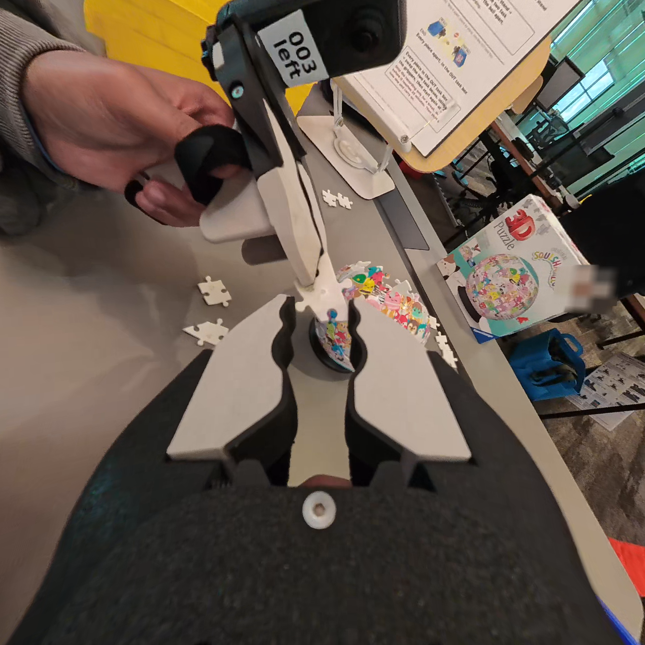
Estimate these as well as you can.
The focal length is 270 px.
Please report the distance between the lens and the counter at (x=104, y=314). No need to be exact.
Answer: approx. 24cm
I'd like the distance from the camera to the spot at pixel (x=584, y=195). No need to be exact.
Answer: approx. 309cm
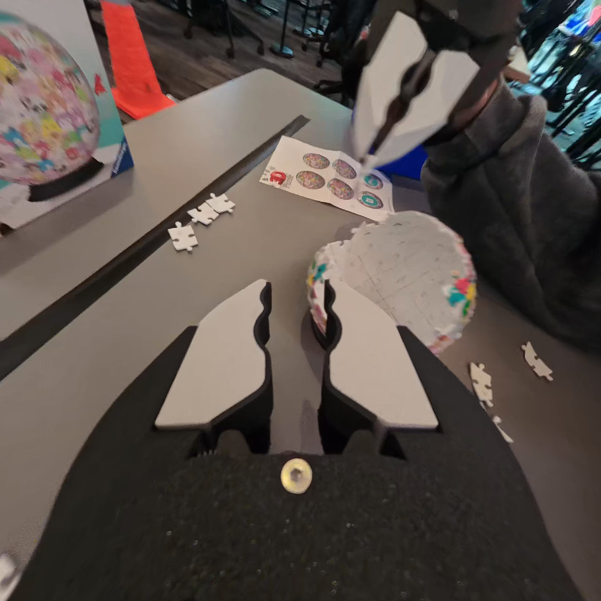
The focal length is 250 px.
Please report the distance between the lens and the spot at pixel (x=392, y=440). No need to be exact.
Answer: approx. 6cm
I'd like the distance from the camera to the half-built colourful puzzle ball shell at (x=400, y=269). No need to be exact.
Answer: approx. 18cm
